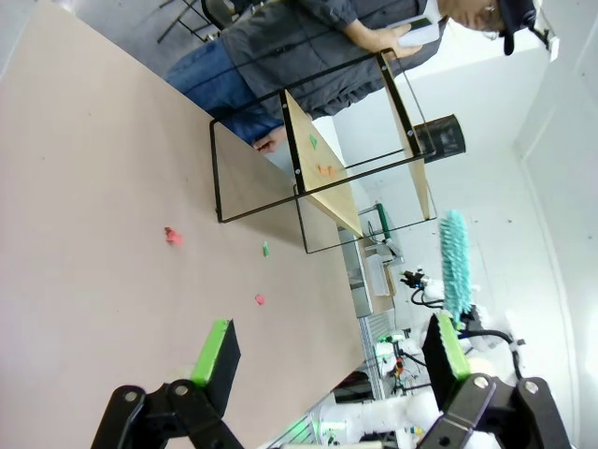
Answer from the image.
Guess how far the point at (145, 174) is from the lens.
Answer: 41.8 centimetres
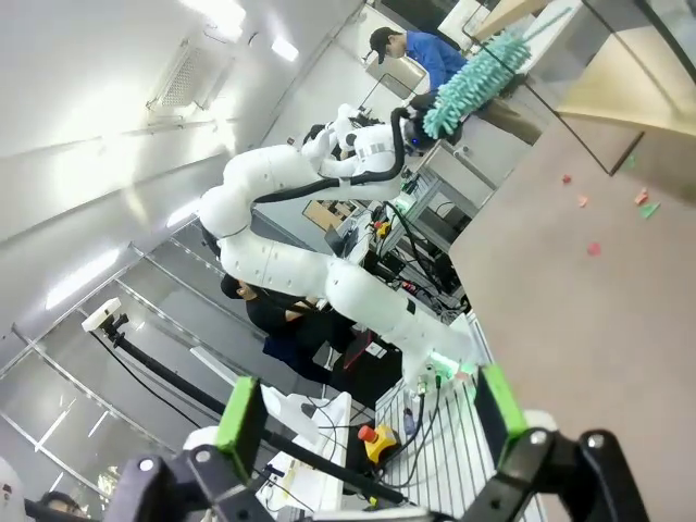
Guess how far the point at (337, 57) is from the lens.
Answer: 533.5 centimetres
